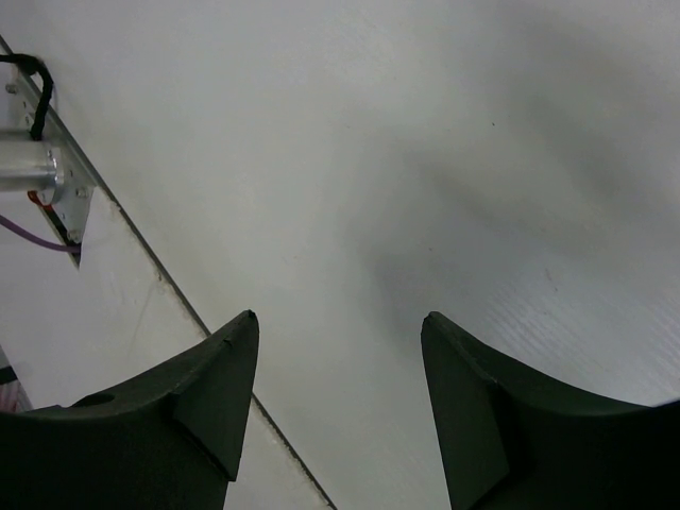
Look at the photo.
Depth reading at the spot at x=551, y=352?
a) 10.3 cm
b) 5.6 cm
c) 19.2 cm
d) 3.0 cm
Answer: c
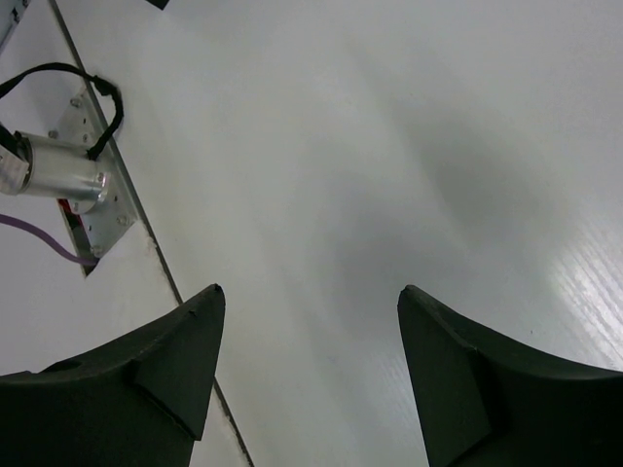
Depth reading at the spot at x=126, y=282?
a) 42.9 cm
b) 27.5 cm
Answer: a
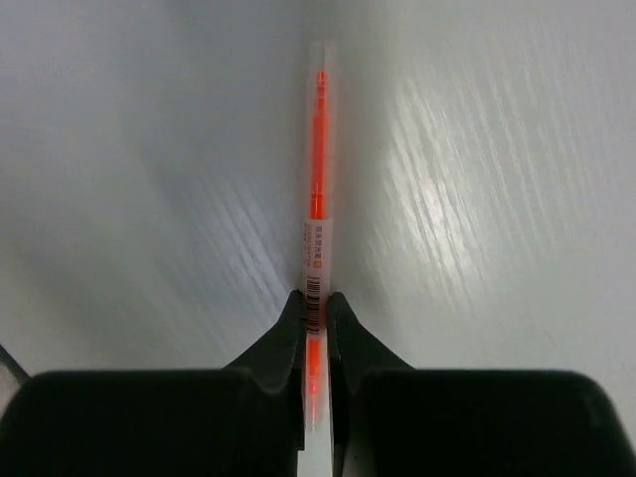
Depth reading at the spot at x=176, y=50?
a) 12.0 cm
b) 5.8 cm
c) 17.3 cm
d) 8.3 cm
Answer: a
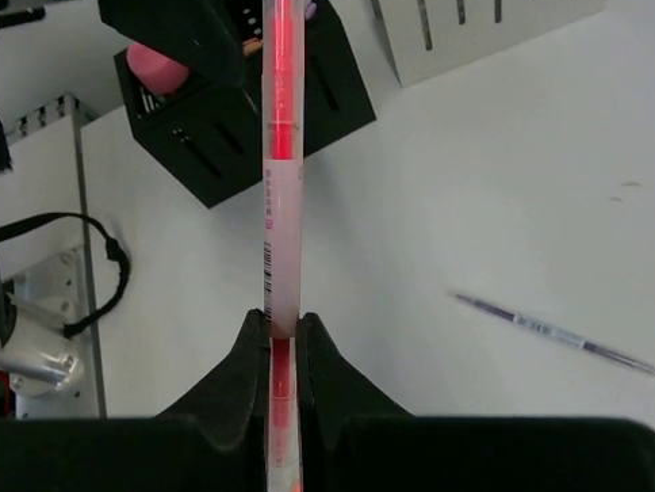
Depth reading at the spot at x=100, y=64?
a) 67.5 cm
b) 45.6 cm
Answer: a
